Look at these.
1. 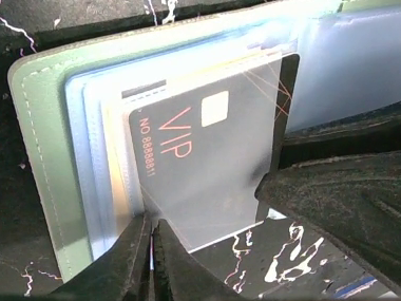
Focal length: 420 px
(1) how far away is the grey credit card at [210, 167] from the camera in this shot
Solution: 141 millimeters
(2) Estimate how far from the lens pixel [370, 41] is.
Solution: 147 millimeters
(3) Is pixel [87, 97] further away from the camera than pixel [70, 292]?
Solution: yes
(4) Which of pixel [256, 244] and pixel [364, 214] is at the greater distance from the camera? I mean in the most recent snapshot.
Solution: pixel [256, 244]
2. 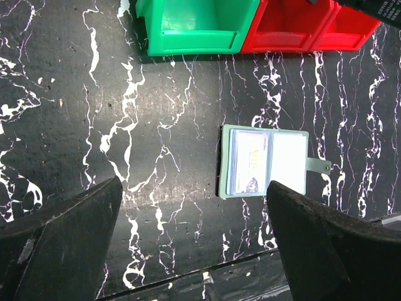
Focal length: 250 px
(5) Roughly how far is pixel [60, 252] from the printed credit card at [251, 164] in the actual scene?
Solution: 299 millimeters
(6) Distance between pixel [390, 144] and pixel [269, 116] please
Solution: 331 millimeters
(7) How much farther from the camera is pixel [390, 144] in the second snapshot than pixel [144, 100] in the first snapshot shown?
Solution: 402 millimeters
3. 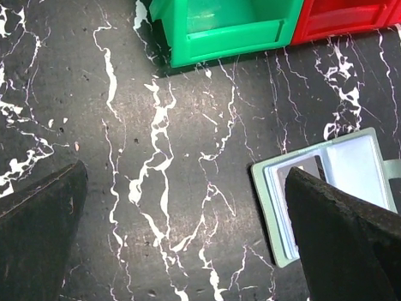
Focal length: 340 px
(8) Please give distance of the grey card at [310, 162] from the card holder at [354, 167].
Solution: 56 millimeters
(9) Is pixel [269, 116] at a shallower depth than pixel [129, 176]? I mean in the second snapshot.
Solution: no
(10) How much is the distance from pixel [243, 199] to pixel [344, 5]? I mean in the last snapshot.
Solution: 249 millimeters
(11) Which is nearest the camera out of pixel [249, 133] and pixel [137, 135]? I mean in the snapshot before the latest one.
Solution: pixel [137, 135]
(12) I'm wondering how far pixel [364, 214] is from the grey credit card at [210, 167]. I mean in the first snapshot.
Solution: 52 millimeters
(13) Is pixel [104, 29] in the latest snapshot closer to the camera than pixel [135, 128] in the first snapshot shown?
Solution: no
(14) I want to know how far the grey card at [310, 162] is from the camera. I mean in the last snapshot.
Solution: 344 millimeters
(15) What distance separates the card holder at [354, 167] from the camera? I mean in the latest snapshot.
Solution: 363 millimeters
